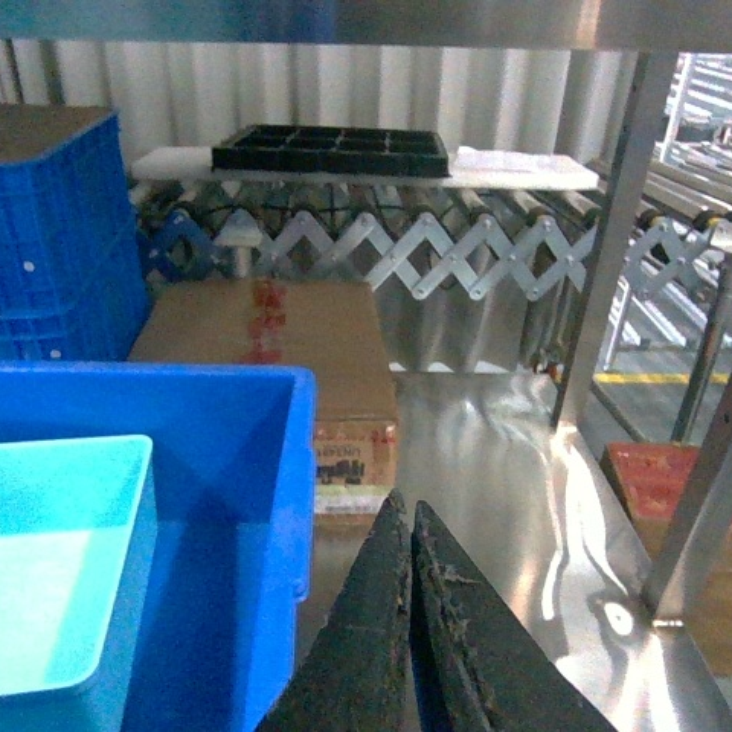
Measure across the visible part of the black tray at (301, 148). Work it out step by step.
Actual size ≈ 47.2 cm
Endpoints: (220, 145), (446, 155)
Size in pixels = √((446 - 220)² + (155 - 145)²) = 226 px
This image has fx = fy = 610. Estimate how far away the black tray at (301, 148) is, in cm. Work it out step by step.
Distance from the camera = focal length · actual size / size in pixels = 610 · 47.2 / 226 = 127.4 cm
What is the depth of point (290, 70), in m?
1.694
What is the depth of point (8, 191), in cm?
61.9
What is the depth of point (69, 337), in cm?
71.4
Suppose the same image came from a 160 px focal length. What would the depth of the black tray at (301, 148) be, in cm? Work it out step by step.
Distance from the camera = focal length · actual size / size in pixels = 160 · 47.2 / 226 = 33.4 cm
